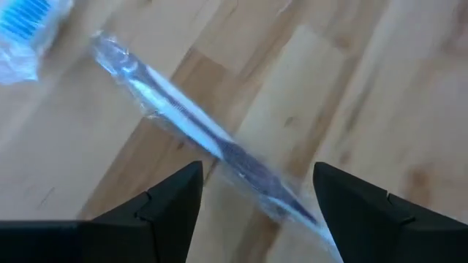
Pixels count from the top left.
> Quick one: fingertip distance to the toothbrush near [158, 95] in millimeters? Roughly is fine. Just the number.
61
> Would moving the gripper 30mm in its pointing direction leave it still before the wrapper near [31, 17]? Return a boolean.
false
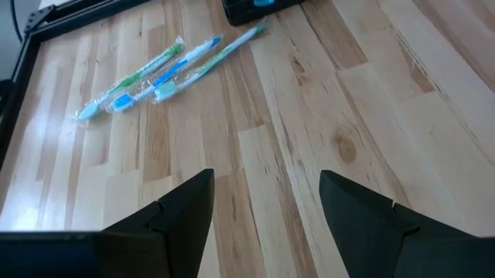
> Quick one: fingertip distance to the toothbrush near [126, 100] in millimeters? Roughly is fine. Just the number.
316
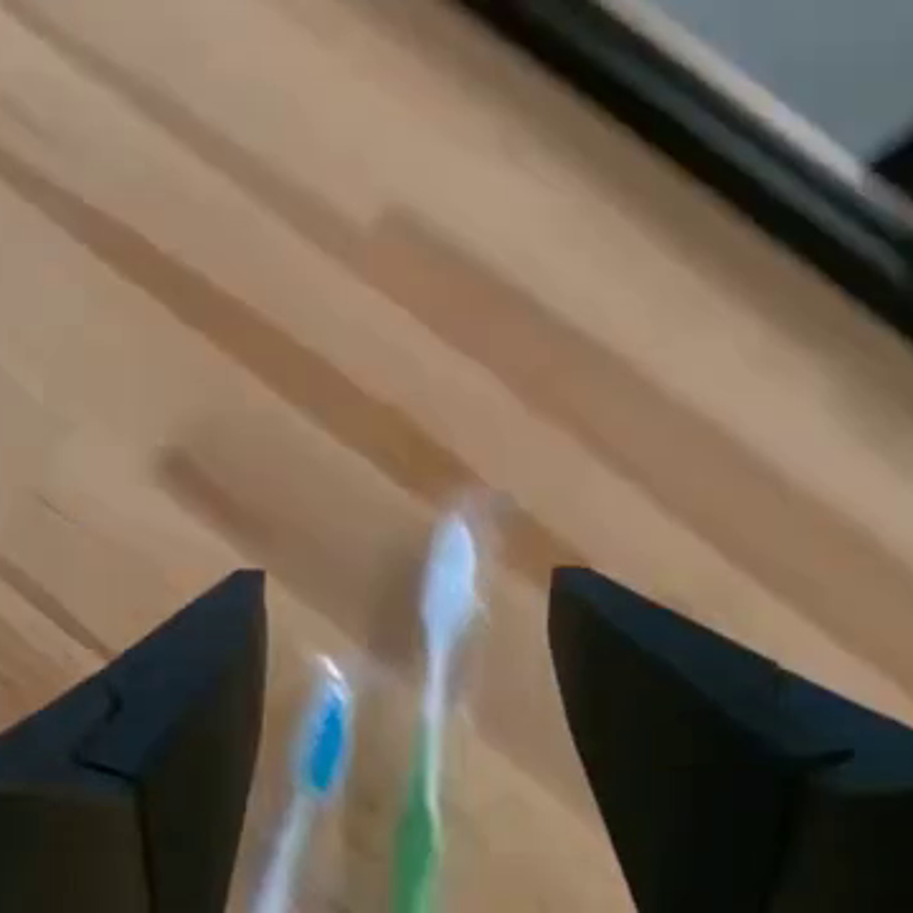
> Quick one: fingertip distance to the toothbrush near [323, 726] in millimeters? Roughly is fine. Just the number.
128
